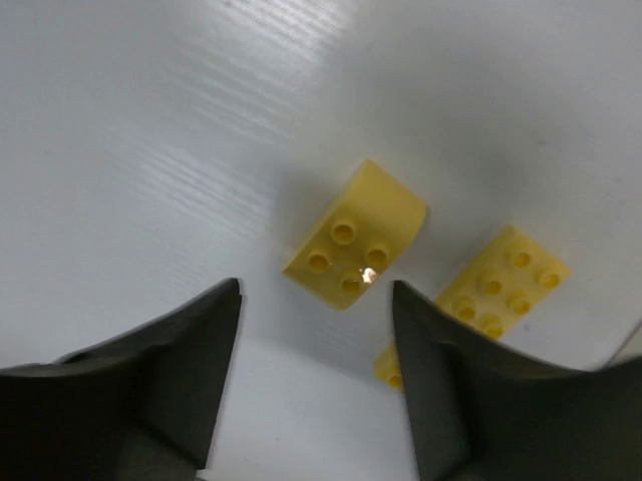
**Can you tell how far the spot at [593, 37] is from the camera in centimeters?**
13.3

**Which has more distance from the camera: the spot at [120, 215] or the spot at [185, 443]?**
spot at [120, 215]

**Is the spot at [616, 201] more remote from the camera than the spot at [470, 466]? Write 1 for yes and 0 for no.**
1

